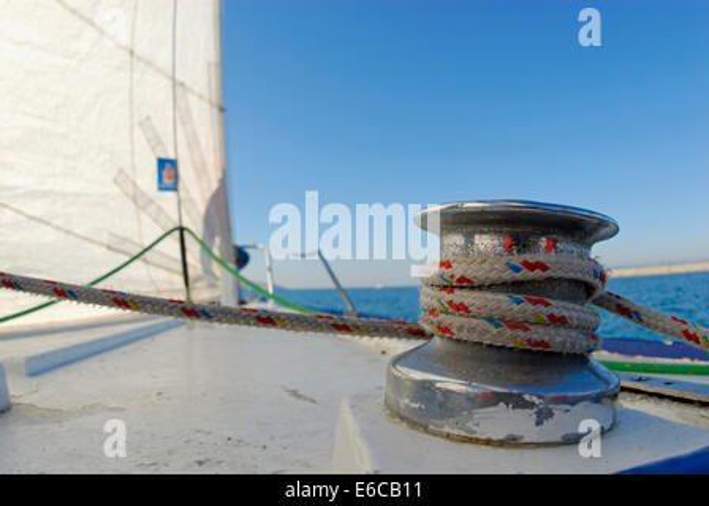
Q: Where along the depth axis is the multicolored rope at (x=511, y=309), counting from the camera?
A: 0.245 m
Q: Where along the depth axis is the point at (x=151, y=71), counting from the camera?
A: 1.343 m
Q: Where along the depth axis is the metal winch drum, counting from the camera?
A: 0.240 m
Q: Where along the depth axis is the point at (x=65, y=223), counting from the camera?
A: 1.093 m
